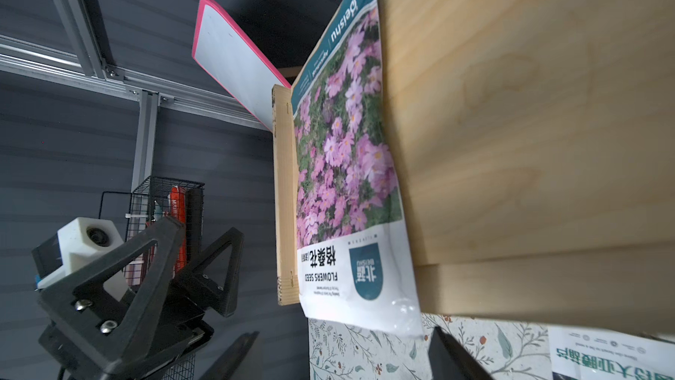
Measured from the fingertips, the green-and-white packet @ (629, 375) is 0.251 m away.
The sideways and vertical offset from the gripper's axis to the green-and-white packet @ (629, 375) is 0.217 m right and 0.111 m down.
